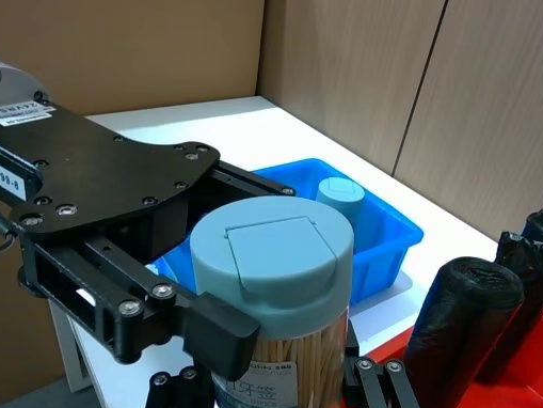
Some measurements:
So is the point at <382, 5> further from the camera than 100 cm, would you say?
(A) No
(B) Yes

(A) No

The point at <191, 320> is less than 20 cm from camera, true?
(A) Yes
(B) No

(A) Yes

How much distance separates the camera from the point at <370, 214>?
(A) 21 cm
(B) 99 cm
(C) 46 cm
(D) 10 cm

(C) 46 cm

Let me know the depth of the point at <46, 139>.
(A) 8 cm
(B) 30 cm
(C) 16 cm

(C) 16 cm

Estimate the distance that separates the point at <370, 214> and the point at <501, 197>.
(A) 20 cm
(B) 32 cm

(A) 20 cm

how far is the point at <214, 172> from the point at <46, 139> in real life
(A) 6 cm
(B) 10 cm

(A) 6 cm

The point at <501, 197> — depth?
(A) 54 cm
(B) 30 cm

(A) 54 cm

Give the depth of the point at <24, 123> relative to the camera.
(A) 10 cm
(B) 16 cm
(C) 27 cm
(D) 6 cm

(B) 16 cm

